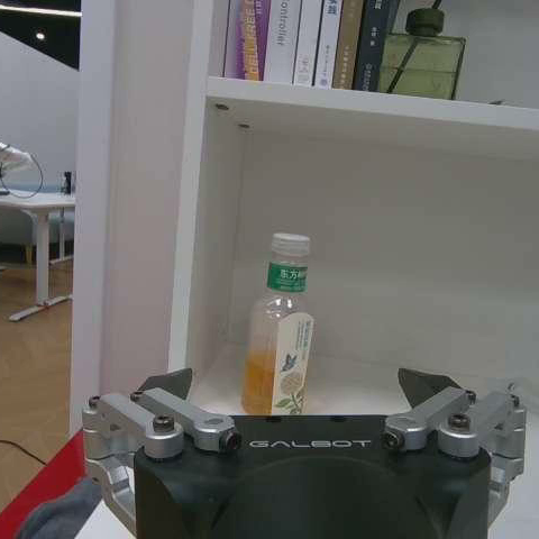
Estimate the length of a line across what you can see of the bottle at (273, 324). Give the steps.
Physical span ≈ 6.5 cm
Opposite edges: (251, 322), (312, 328)
Apparent span = √((312 - 251)² + (328 - 322)²) = 61 px
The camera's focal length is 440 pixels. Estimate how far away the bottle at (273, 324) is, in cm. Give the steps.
Depth = focal length · physical span / apparent span = 440 · 6.5 / 61 = 46.9 cm
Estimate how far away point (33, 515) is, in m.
0.45
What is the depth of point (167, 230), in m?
0.70
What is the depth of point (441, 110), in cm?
39.4
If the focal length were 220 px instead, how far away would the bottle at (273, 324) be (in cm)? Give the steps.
Depth = focal length · physical span / apparent span = 220 · 6.5 / 61 = 23.4 cm
